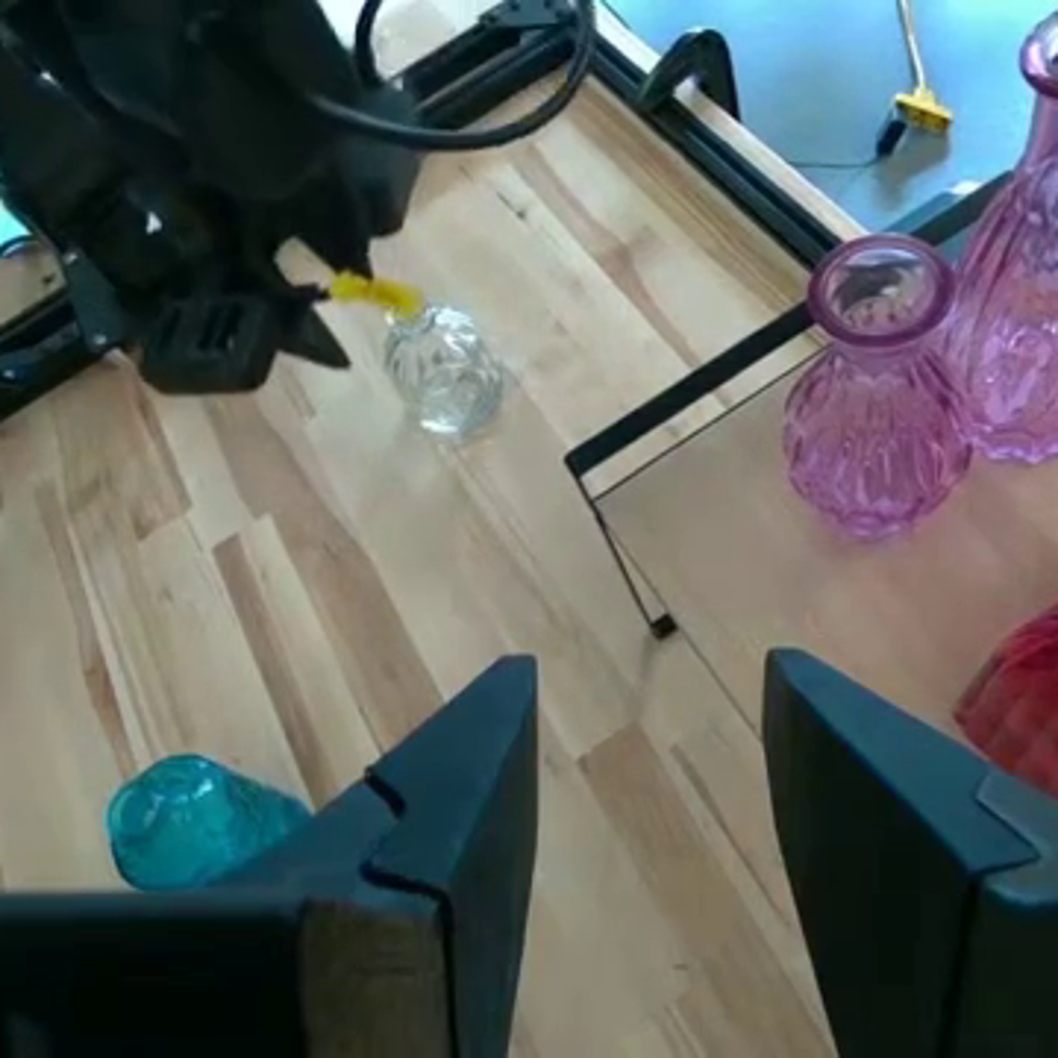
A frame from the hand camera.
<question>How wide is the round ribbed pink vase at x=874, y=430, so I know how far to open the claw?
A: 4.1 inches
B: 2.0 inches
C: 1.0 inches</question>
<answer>B</answer>
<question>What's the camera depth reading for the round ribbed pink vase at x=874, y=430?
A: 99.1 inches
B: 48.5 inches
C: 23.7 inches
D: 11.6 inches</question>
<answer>D</answer>
